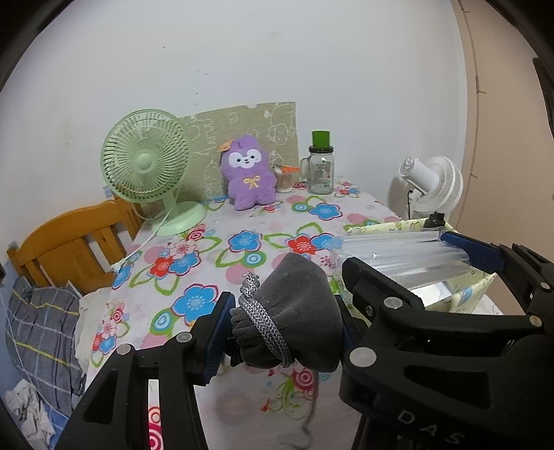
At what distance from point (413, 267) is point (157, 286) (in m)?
0.404

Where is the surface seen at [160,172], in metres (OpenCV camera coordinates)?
(-0.253, -0.147, 0.388)

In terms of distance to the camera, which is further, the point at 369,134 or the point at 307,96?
the point at 369,134

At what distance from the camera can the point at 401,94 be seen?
24.07 inches

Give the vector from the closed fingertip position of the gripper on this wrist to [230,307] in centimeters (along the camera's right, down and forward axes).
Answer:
(-2.5, -0.1, -2.6)

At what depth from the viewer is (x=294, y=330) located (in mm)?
86

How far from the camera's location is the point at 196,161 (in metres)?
0.595

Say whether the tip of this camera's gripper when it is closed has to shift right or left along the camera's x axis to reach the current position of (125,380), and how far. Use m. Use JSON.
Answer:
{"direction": "left", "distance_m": 0.052}

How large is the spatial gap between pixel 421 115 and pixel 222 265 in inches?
39.88

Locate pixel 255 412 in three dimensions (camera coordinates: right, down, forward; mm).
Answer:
(-27, 191, 181)

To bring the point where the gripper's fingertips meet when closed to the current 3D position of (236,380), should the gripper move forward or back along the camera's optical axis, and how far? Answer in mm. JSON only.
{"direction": "forward", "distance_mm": 85}

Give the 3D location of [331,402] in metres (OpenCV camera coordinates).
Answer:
(0.058, 0.180, 0.184)

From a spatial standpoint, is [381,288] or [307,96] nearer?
[381,288]

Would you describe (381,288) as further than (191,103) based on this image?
No

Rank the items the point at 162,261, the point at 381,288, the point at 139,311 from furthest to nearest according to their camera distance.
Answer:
the point at 162,261
the point at 139,311
the point at 381,288

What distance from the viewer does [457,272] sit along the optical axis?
0.360 ft

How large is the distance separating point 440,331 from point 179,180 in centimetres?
51.5

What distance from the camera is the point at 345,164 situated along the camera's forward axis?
0.740 meters

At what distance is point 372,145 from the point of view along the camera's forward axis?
0.720 m

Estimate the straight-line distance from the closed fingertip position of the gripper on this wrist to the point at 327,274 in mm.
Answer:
238

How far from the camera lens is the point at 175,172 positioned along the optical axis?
0.416m

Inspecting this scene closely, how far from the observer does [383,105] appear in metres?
0.631

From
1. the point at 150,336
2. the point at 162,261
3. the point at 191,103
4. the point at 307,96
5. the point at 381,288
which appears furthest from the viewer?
the point at 307,96

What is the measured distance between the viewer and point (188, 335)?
75 mm

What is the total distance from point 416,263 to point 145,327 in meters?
0.369

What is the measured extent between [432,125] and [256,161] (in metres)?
0.885

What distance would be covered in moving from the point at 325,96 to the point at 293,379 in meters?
0.757
